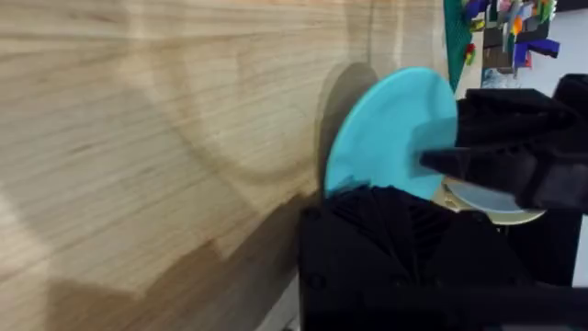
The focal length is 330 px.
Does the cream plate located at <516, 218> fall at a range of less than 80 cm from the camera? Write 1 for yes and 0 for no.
1

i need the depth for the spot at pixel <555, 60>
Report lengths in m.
around 1.951 m

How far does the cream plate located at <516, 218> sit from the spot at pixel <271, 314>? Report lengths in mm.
around 312 mm

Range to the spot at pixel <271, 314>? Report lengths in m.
around 0.157 m

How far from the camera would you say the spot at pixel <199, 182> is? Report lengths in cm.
around 11.5 cm

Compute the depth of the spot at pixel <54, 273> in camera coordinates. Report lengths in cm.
around 8.1 cm

